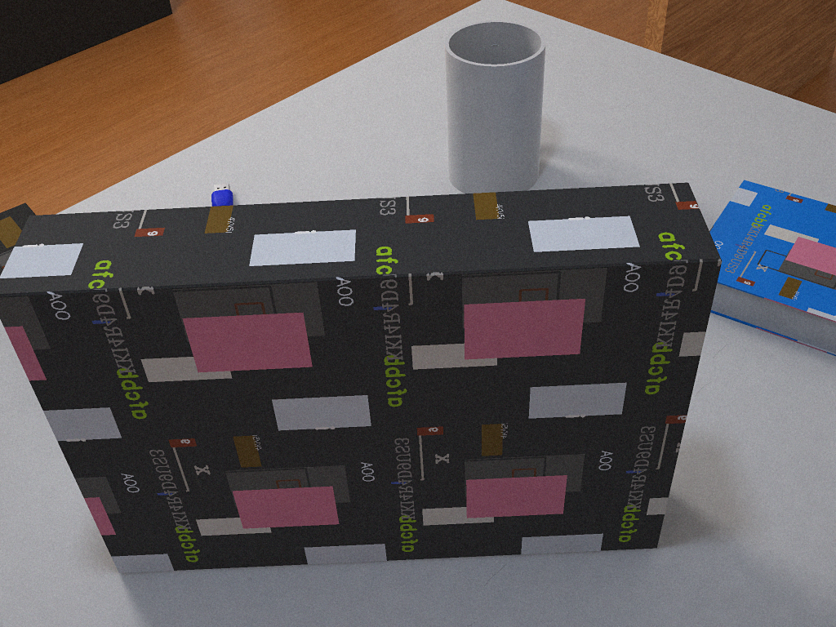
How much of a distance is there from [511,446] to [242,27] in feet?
7.30

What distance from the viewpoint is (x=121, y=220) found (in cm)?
39.2

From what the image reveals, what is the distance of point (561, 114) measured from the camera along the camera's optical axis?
0.82 m

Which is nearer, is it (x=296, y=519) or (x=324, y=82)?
(x=296, y=519)

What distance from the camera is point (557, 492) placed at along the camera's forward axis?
45.2 cm

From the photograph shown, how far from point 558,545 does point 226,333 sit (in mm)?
216

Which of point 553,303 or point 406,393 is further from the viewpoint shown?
point 406,393

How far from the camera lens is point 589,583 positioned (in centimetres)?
47.4

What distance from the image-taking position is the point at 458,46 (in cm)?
70.2

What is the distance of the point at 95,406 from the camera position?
15.85 inches

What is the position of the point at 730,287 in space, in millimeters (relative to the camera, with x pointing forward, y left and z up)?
(600, -202, 17)

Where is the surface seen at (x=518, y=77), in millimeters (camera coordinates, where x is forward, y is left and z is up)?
(660, -71, 167)

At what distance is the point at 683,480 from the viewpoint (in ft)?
1.70

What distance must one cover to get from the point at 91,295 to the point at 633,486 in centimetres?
26.4

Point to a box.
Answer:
(368, 371)

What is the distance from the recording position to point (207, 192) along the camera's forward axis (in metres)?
0.75

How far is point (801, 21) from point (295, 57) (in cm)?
115.8
